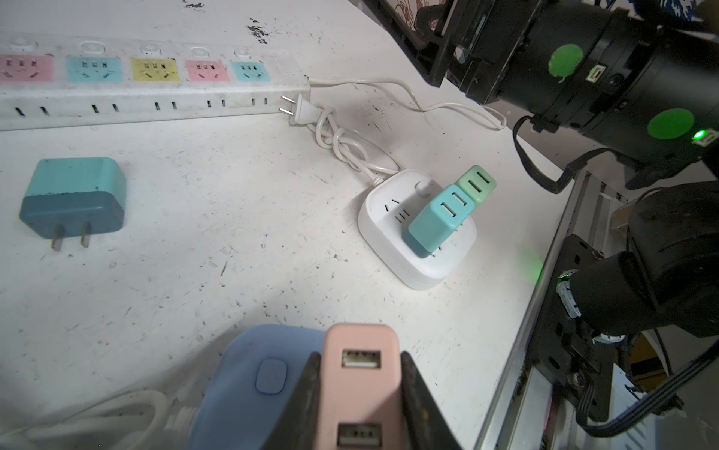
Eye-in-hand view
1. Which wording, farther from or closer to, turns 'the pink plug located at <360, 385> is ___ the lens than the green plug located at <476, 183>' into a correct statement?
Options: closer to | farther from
closer to
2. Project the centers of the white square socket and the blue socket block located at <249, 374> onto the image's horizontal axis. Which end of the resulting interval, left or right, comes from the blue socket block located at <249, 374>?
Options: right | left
left
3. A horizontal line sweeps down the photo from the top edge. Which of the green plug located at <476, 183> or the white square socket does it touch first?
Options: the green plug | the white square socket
the green plug
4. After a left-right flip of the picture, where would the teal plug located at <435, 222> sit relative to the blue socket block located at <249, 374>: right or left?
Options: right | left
left
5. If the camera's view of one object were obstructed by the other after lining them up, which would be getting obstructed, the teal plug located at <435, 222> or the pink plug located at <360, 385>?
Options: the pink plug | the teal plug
the teal plug
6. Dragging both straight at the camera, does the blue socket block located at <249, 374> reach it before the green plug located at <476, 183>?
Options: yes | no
yes
